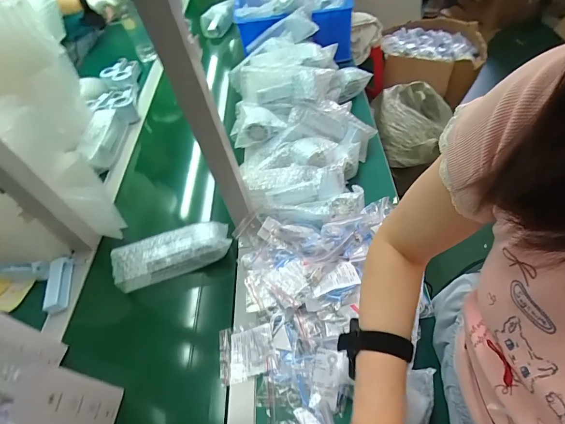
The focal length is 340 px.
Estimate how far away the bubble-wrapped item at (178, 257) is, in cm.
65.2
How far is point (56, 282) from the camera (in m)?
0.640
